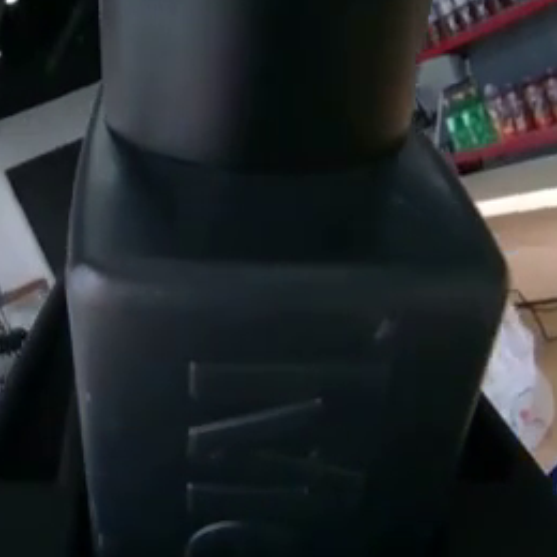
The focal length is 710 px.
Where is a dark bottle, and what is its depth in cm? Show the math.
Location: (277, 221)
Endpoints: (69, 268), (504, 289)
Span in the image = √((504 - 69)² + (289 - 268)²) = 436 px
Actual span ≈ 3.5 cm
Depth = focal length × actual span / span in the image = 710 × 3.5 / 436 = 5.7 cm
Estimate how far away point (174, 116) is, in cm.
6.5
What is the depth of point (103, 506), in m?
0.068
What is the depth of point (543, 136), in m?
2.172
